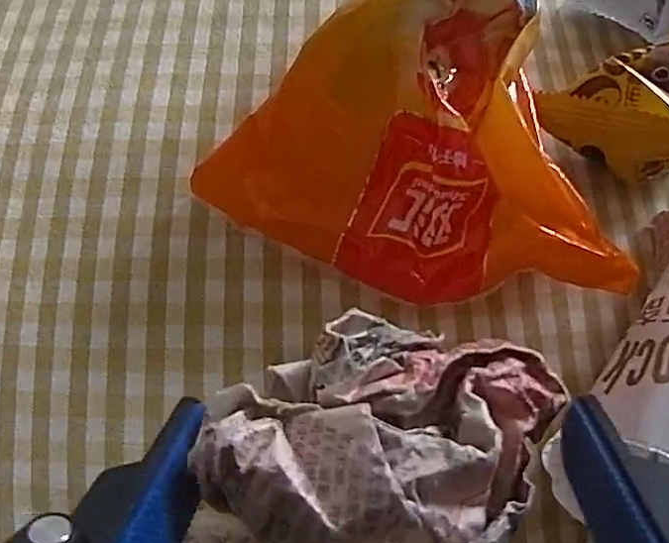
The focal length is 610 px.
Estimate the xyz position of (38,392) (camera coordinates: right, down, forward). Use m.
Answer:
(-0.077, 0.032, 0.144)

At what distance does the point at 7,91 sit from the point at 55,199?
1.80 inches

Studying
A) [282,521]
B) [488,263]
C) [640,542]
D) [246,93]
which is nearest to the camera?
[640,542]

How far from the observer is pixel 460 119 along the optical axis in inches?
5.61

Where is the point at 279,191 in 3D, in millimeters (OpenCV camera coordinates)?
(-14, -20, 154)

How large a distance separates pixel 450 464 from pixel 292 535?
0.093 ft

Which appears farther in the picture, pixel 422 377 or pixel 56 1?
pixel 56 1

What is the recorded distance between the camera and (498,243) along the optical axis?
0.146 meters

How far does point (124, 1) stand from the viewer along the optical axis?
0.186 meters

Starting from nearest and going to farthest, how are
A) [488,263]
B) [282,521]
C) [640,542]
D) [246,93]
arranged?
[640,542] → [282,521] → [488,263] → [246,93]

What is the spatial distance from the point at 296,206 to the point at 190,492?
79 millimetres

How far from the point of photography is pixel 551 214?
14.4cm

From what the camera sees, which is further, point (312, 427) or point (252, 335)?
point (252, 335)

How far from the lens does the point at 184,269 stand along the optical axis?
0.523ft

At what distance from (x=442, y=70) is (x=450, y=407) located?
8.3 centimetres

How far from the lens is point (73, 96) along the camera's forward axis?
0.563ft

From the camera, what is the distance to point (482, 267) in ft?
0.484

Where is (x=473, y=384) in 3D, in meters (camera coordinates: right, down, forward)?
(0.024, 0.020, 0.103)

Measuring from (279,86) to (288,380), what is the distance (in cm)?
7.2

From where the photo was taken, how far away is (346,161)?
14.8 cm

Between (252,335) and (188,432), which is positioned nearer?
(188,432)

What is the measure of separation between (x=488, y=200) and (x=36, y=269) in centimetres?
12.1

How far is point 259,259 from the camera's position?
0.534 ft
